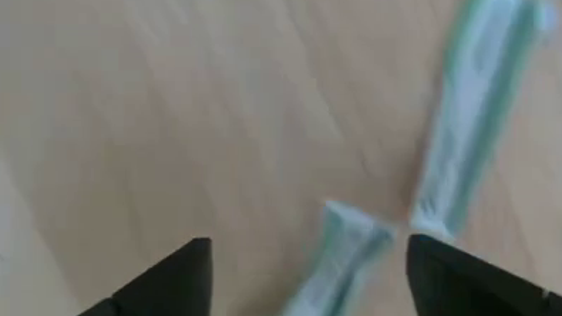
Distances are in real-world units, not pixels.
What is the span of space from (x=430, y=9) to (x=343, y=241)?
81 millimetres

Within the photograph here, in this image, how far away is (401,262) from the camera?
15.3 cm

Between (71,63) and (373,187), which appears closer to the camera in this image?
(71,63)

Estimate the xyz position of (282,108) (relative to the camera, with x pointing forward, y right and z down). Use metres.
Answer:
(0.144, 0.000, -0.015)

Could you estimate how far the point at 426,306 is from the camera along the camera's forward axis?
96 mm

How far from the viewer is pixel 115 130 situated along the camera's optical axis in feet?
0.438

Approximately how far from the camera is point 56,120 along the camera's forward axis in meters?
0.130

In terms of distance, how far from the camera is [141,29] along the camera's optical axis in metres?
0.135

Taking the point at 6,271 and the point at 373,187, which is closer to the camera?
the point at 6,271

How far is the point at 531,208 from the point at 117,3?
0.499 feet

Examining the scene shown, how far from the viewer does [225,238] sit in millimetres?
141

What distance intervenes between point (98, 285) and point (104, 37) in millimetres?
72

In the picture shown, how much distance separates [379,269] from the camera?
0.497ft

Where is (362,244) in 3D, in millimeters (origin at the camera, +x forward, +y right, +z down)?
(150, 26, 28)

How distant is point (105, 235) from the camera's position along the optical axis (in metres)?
0.133

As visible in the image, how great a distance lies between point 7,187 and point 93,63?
4.3 centimetres

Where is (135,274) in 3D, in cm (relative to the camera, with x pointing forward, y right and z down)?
(13.5, -4.3, 3.5)

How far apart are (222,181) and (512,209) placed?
101mm

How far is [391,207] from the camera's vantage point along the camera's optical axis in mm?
152

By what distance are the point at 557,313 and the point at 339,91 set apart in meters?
0.094
